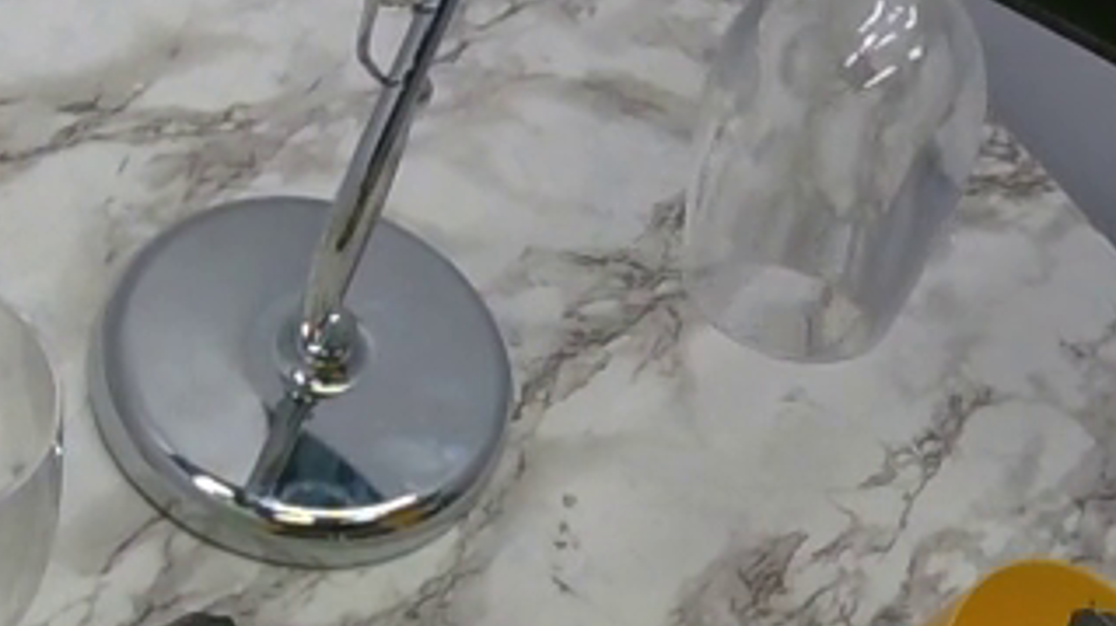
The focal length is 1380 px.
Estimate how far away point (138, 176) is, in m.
0.512
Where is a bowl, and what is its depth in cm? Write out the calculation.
Position in the image: (834, 159)
Endpoints: (704, 109), (954, 209)
Size in the image = sqrt((954 - 704)^2 + (209 - 109)^2) = 269 px
Actual size ≈ 6.5 cm
Depth = focal length * actual size / size in the image = 1380 * 6.5 / 269 = 33.3 cm
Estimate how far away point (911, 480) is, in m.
0.600
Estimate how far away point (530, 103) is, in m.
0.614
